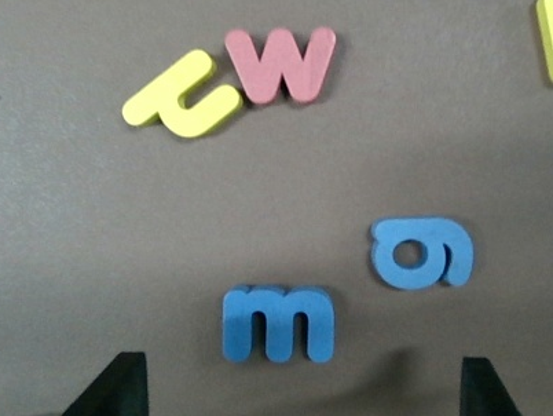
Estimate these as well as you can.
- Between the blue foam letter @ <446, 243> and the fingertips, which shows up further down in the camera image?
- The fingertips.
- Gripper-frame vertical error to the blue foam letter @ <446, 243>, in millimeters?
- Up: 40 mm.
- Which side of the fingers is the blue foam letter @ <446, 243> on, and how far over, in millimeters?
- Right: 46 mm.
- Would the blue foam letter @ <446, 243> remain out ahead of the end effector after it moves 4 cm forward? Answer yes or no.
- No.
